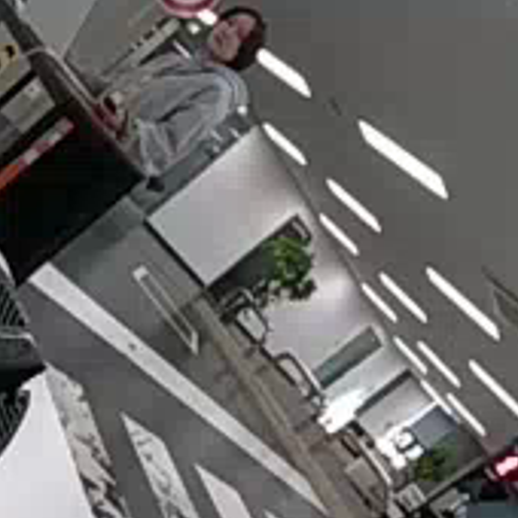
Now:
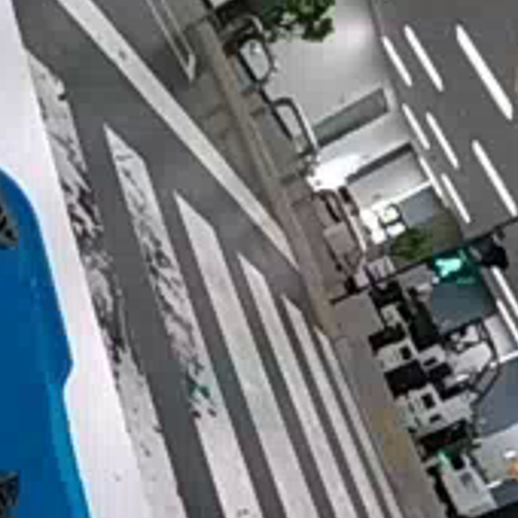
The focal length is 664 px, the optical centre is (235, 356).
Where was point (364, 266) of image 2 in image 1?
[393, 499]
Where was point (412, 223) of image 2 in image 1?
[429, 444]
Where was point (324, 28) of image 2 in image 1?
[308, 288]
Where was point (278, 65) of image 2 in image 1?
[272, 325]
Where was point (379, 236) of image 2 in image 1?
[399, 461]
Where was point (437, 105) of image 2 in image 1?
[425, 335]
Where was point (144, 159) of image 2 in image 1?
[163, 439]
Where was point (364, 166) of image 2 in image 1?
[369, 397]
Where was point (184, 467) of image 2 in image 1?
out of view
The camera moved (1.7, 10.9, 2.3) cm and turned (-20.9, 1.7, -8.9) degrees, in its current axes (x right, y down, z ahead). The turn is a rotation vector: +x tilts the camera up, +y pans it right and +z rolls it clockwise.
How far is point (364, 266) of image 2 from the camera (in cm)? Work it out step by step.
Same point in image 1: (393, 499)
Lens distortion: small
Corrected for the turn = (393, 499) rotated by (20.9, -1.7, 8.9) degrees = (365, 275)
Shift in y = 275 - 266 = 9 px, too small to triangulate
Estimated depth ≈ 800.0 cm
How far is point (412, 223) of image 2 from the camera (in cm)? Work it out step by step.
Same point in image 1: (429, 444)
Lens distortion: small
Corrected for the turn = (429, 444) rotated by (20.9, -1.7, 8.9) degrees = (413, 228)
Shift in y = 228 - 223 = 5 px, too small to triangulate
Estimated depth ≈ 803.6 cm
